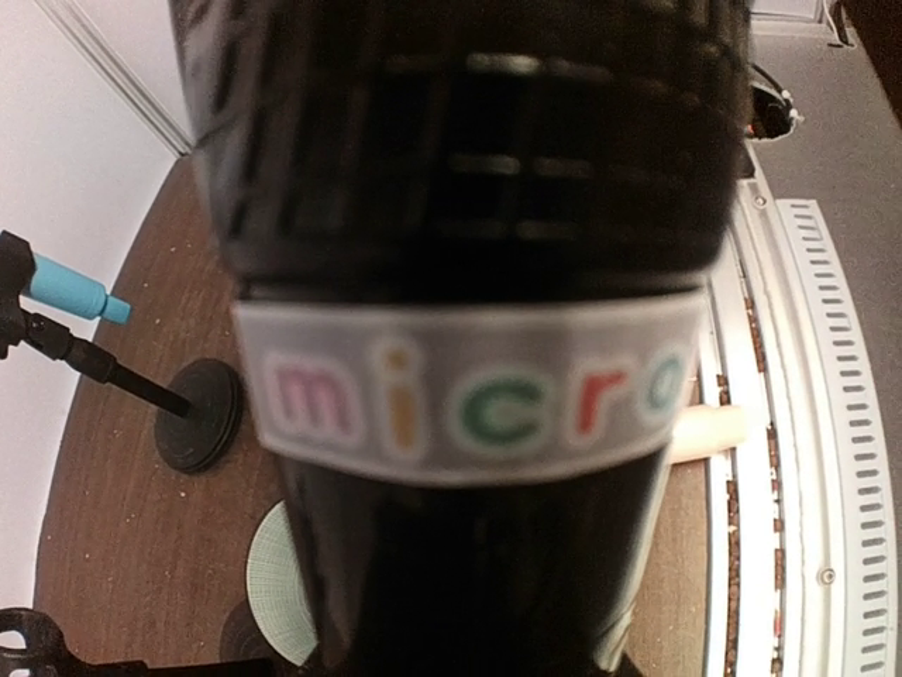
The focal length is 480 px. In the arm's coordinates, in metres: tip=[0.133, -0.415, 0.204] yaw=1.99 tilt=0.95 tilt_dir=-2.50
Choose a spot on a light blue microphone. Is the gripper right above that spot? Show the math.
Light blue microphone: at (61, 288)
Spot straight below the gripper: (560, 590)
Error right in the picture ≈ -0.311 m
Error up in the picture ≈ 0.164 m
Picture right, in the arm's axes = (cos(yaw), sin(yaw)) = (cos(1.99), sin(1.99)) = (-0.407, 0.913)
Picture up, in the arm's axes = (-sin(yaw), cos(yaw)) = (-0.913, -0.407)
Move = error right × picture right + error up × picture up = -0.311 × (-0.407, 0.913) + 0.164 × (-0.913, -0.407) = (-0.023, -0.351) m
Target = tip + move = (0.133, -0.415) + (-0.023, -0.351) = (0.110, -0.766) m
Length of the move = √((-0.023)² + (-0.351)²) = 0.352 m
Lined up (within 0.02 m)? 0.352 ≥ 0.02, so no
